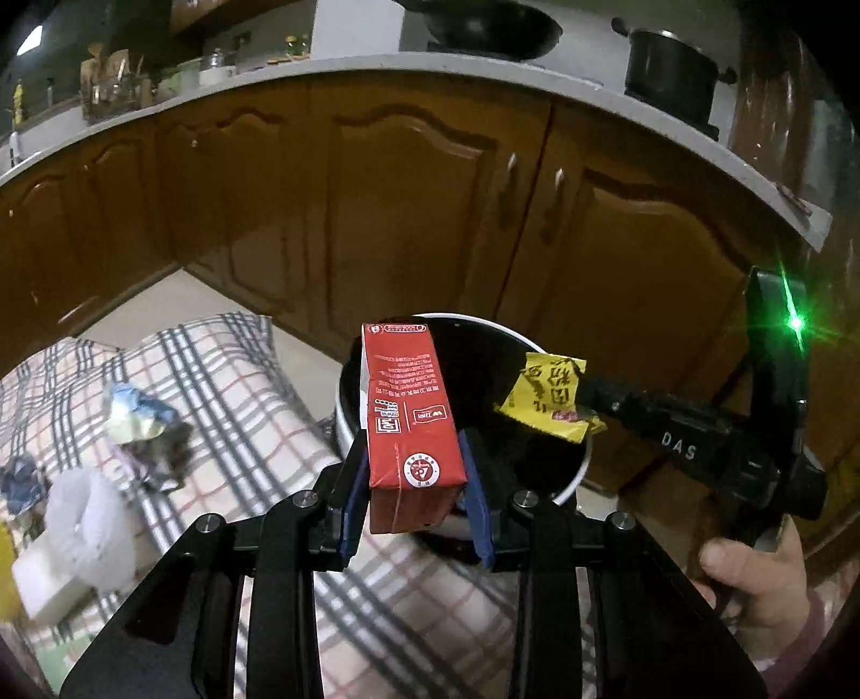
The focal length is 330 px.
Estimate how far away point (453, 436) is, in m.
0.111
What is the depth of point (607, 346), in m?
0.494
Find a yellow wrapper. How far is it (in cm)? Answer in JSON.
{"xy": [542, 399], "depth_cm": 18.5}
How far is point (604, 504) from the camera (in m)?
0.680
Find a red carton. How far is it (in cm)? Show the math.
Pixel: (413, 450)
Endpoints: (366, 429), (453, 422)
Apparent span = √((453 − 366)² + (429 − 422)²) = 87 px
Real span ≈ 3.0 cm
Distance from the camera = focal length × real span ÷ apparent span = 330 × 3.0 ÷ 87 = 11.4 cm
